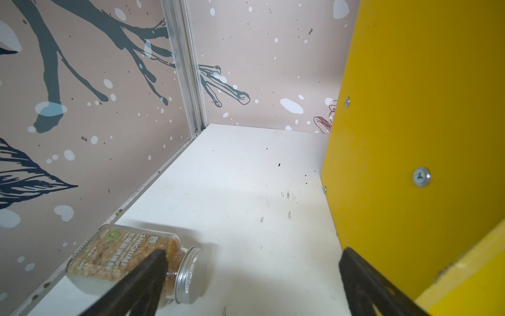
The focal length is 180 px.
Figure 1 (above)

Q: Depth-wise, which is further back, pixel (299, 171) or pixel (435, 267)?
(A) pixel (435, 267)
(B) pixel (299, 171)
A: B
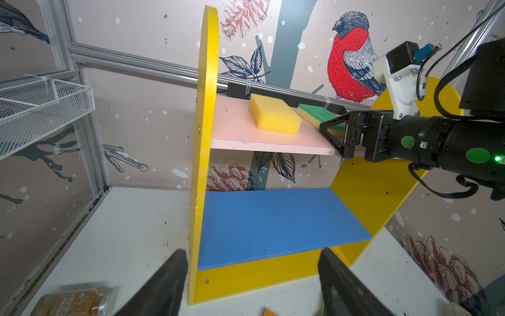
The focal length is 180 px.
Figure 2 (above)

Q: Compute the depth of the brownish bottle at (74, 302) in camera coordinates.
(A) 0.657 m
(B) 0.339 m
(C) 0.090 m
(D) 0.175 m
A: B
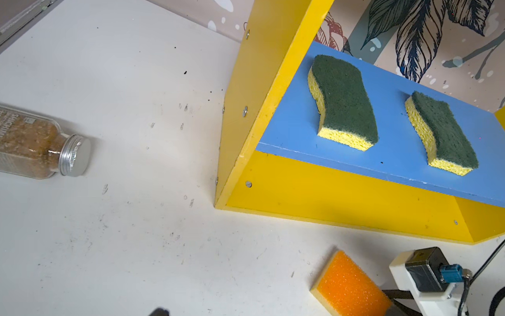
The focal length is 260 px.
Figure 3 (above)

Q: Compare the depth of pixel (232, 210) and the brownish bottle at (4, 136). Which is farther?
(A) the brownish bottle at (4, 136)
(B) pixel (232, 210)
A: B
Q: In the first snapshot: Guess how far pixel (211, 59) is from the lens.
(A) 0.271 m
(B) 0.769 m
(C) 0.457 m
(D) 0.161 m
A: C
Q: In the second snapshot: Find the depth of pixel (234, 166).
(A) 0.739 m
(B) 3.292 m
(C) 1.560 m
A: A
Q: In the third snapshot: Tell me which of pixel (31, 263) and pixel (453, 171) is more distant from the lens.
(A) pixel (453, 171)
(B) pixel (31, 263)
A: A
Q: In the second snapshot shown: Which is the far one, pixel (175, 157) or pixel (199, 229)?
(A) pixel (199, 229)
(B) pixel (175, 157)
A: B
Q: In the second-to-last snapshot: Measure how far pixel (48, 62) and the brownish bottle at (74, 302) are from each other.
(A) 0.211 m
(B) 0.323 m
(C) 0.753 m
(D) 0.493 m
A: D
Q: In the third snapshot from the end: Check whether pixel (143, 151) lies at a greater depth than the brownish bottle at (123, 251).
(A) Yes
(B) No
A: A
